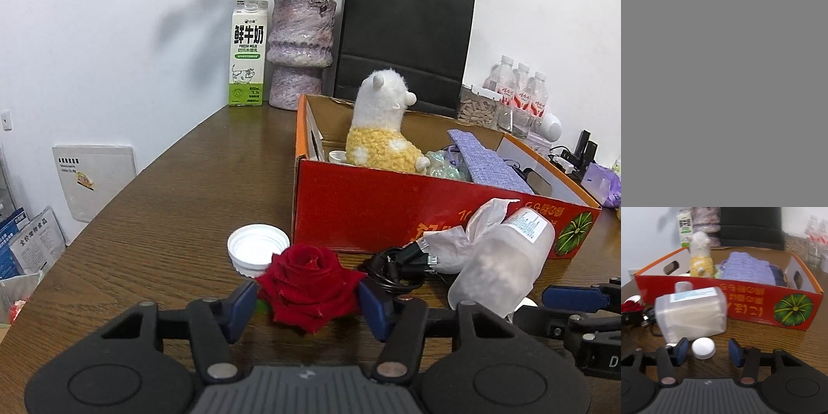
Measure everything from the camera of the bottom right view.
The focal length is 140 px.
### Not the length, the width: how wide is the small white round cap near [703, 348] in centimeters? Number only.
3.0

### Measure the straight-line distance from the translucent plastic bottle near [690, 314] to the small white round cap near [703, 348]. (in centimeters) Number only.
4.5

